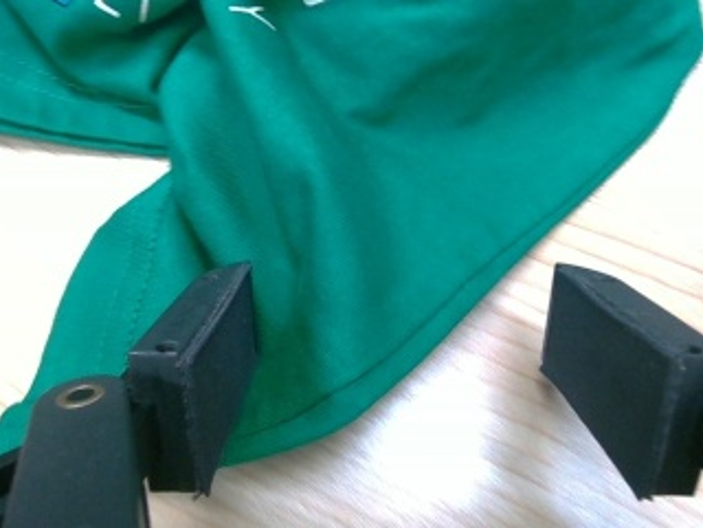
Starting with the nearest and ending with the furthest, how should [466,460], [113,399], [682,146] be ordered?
[113,399] < [466,460] < [682,146]

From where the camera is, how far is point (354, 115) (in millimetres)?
153

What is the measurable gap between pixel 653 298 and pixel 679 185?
40 mm

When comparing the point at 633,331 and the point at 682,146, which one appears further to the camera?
the point at 682,146

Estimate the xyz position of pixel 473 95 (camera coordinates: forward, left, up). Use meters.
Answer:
(0.153, -0.039, 0.054)

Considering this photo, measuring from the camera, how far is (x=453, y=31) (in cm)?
14.4

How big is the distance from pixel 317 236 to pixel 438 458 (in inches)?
2.51

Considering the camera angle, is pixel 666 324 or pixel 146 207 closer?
pixel 666 324

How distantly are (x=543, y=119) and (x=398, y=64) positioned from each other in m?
0.048

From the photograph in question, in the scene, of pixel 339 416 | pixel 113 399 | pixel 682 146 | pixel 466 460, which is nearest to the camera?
pixel 113 399

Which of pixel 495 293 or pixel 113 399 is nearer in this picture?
pixel 113 399

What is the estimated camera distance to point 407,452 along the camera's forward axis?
0.398 feet

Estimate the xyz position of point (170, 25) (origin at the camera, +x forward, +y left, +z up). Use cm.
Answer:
(17.7, 6.7, 8.8)

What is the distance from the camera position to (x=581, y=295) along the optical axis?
0.276 ft

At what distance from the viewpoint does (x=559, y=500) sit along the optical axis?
11.4 centimetres

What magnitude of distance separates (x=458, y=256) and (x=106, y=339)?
9.5 cm

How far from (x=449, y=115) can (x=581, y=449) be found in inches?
4.08

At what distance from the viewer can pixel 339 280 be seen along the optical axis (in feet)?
0.375

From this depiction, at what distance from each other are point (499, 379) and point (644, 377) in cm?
5.9

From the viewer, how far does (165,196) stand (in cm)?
15.7

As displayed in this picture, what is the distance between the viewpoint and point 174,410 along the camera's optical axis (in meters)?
0.068

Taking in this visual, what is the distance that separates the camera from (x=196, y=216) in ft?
0.456

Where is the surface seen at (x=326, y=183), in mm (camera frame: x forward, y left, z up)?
(128, 7, 21)
